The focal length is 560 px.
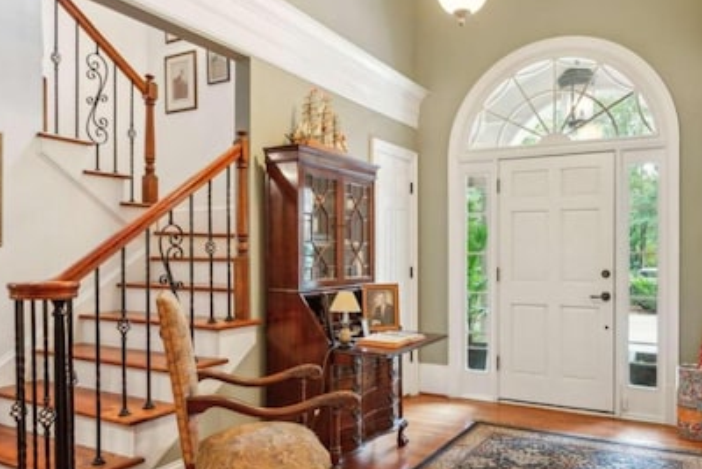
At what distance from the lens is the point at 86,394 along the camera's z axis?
3.15 meters

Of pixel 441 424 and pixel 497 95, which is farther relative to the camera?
pixel 497 95

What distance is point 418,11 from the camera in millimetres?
5464

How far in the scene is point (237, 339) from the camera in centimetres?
323

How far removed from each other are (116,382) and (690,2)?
482 cm

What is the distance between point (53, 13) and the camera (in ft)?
15.2

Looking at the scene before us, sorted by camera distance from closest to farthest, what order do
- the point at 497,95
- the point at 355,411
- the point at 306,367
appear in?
the point at 306,367 → the point at 355,411 → the point at 497,95

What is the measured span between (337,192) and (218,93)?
1.57 m

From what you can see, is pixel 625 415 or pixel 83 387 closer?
pixel 83 387

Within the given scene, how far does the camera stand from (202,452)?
2.35m

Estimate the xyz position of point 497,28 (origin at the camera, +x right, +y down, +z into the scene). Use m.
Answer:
(1.33, -1.84, 5.03)

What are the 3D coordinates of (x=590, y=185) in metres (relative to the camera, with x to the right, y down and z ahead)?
(2.02, -0.41, 4.57)

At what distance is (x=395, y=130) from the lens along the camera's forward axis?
5.09 metres

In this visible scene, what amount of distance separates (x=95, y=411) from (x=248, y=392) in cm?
83

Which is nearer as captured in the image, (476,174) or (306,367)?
(306,367)

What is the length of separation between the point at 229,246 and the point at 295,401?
3.16 feet

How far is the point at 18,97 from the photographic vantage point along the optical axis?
3.60 m

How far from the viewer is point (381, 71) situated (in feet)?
15.5

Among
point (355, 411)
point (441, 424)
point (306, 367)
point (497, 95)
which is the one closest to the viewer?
point (306, 367)

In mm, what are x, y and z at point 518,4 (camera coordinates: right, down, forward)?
(1492, -2024, 4928)

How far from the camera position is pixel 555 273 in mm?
4696

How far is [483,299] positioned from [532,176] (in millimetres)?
1197

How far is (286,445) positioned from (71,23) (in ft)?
13.6
